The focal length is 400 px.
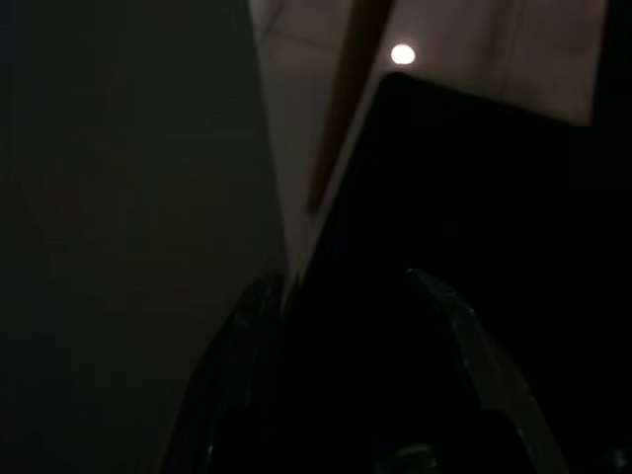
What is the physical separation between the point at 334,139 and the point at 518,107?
20.97 inches

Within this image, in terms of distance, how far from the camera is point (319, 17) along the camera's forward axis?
1.006 meters

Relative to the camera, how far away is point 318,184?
2.529 ft

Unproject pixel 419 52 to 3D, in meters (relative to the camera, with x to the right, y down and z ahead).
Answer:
(0.257, -0.455, 0.970)

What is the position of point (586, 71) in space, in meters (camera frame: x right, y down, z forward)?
(0.656, -0.400, 0.944)

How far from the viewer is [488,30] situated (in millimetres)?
991

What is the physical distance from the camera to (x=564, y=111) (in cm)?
90.5

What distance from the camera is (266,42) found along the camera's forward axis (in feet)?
3.220

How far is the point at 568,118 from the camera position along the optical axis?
0.899 metres

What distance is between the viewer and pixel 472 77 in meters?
0.939

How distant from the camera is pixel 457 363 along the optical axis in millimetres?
77

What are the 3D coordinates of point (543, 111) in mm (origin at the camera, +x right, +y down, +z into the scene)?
(529, -292, 906)

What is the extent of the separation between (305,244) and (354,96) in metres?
0.330

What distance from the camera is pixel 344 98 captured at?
0.561 meters
